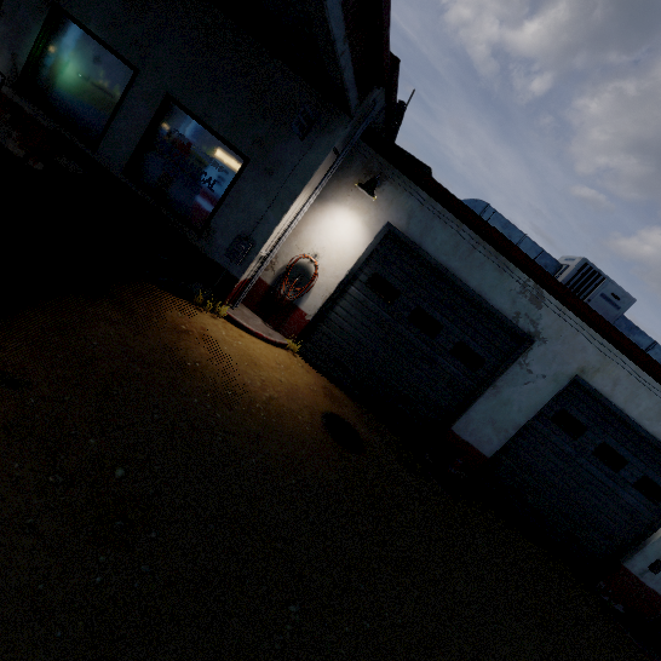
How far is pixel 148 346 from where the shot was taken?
4.95m

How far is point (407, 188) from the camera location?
23.1 ft

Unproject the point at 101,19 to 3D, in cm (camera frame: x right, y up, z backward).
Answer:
(-372, 503, -629)

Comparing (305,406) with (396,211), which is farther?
(396,211)

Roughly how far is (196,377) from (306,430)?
1842 millimetres

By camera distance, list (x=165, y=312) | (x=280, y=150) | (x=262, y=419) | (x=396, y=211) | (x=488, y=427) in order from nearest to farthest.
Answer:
(x=262, y=419)
(x=165, y=312)
(x=280, y=150)
(x=396, y=211)
(x=488, y=427)

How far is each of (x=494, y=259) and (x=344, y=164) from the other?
10.7 ft

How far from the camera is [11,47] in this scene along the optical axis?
21.6 ft

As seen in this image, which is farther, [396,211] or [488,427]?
[488,427]

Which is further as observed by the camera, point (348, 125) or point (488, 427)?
point (488, 427)

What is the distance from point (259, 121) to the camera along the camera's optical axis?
628 centimetres

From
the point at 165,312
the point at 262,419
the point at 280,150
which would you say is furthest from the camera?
the point at 280,150

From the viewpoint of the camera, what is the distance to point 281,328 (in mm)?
7918

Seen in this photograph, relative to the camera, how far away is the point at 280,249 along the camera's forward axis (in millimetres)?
7583

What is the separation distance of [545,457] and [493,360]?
235cm

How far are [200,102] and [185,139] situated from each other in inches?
25.1

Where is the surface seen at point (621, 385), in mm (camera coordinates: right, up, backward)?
(5489, -1037, -7239)

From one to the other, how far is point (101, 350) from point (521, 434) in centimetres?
758

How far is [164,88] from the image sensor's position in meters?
6.38

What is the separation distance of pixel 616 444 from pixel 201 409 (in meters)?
7.95

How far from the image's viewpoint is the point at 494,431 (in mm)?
7763

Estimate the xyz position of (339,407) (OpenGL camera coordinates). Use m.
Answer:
(0.17, -1.47, -7.41)

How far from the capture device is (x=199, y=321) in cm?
641
